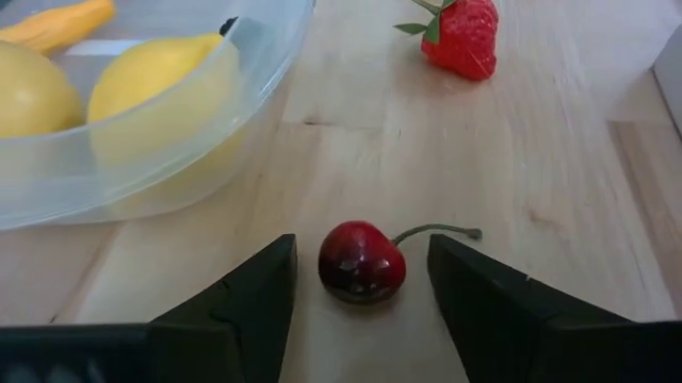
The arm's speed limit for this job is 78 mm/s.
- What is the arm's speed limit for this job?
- 78 mm/s
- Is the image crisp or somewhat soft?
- Somewhat soft
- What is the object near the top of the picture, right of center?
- A red strawberry
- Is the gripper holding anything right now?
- No, its jaws are open around a cherry but don't appear to be gripping it.
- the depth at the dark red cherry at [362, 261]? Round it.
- I'd estimate 10 centimeters.
